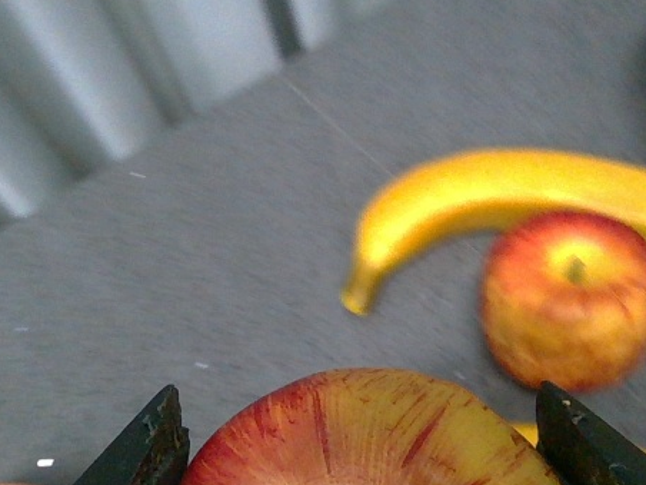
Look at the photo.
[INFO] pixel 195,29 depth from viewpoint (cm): 42.6
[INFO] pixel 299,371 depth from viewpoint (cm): 28.9
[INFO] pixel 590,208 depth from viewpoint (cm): 27.6
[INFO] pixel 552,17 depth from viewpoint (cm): 42.2
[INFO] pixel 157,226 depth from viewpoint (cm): 37.7
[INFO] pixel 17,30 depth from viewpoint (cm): 36.4
